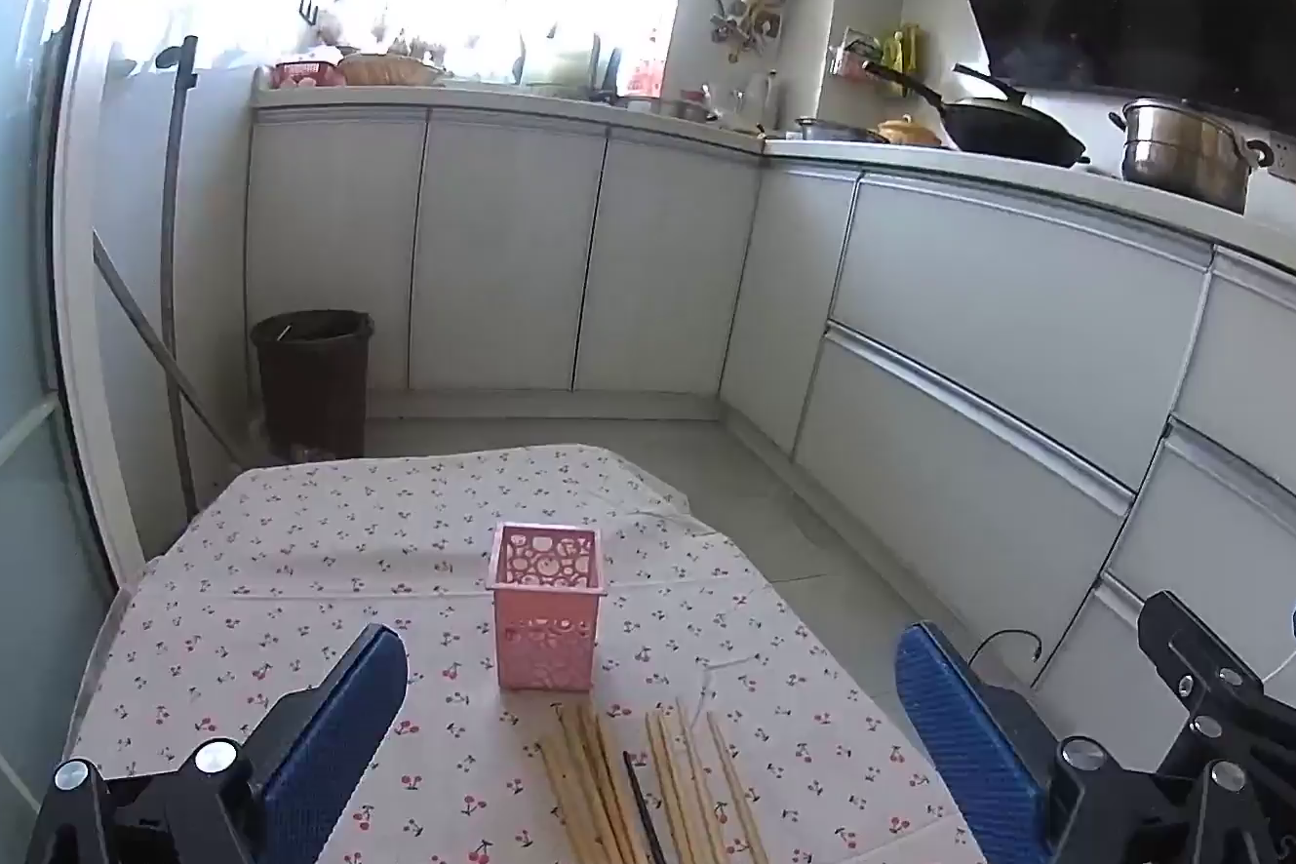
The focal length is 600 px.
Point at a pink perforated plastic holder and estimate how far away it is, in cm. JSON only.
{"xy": [544, 643], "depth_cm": 38.6}
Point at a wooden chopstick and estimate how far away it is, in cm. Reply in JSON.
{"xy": [739, 792], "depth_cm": 34.9}
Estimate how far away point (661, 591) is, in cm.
54.0
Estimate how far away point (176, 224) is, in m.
0.667
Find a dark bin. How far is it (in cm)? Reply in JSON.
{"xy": [311, 356], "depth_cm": 93.3}
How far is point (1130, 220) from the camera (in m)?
0.531
